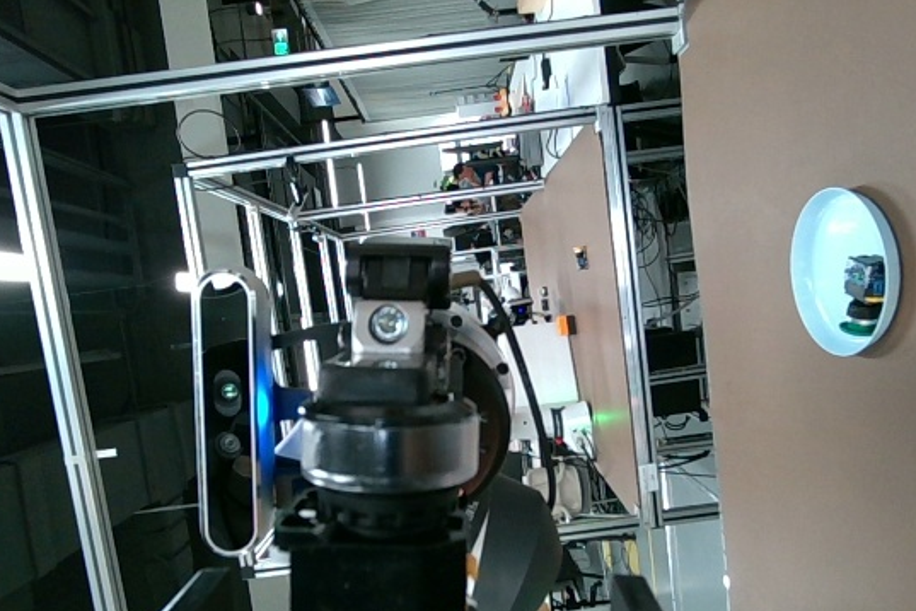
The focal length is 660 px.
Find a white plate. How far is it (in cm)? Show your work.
Pixel: (840, 224)
Edge pixels: (845, 190), (845, 355)
Span in pixels = 355 - 190 = 165 px
Real span ~ 17.7 cm
Distance = focal length * real span / span in pixels = 660 * 17.7 / 165 = 70.8 cm
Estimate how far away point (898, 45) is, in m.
0.601
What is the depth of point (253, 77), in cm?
113.6
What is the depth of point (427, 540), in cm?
12.9
